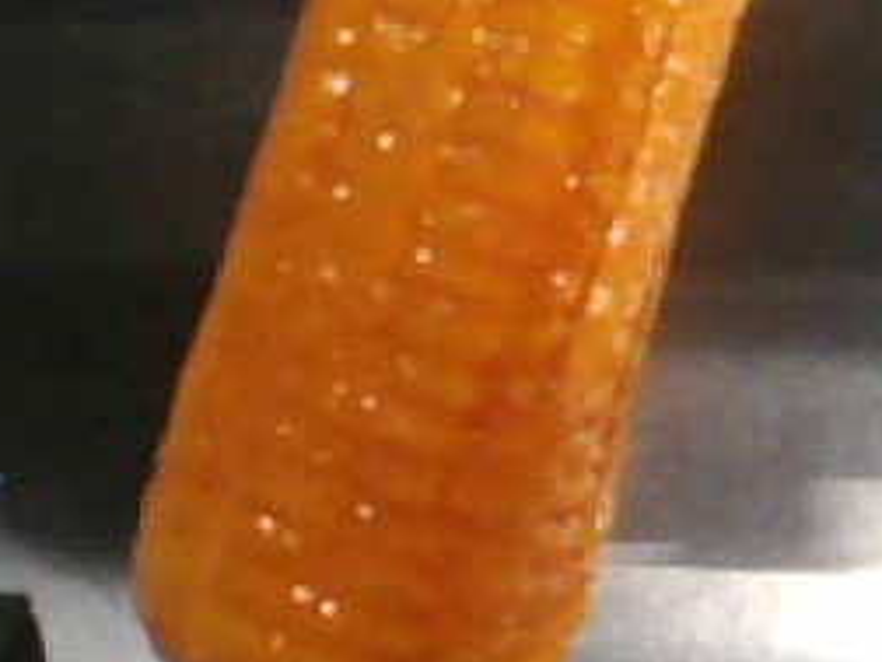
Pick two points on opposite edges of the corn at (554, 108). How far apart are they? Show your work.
Actual span ≈ 3.4 cm
Endpoints: (300, 33), (696, 150)
Span in pixels = √((696 - 300)² + (150 - 33)²) = 413 px
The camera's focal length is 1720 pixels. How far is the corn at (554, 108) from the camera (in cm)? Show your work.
Depth = focal length × actual span / span in pixels = 1720 × 3.4 / 413 = 14.2 cm
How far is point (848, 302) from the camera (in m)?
0.172
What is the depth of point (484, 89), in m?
0.137
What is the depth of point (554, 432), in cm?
14.0
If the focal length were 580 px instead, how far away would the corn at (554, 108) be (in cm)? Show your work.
Depth = focal length × actual span / span in pixels = 580 × 3.4 / 413 = 4.8 cm
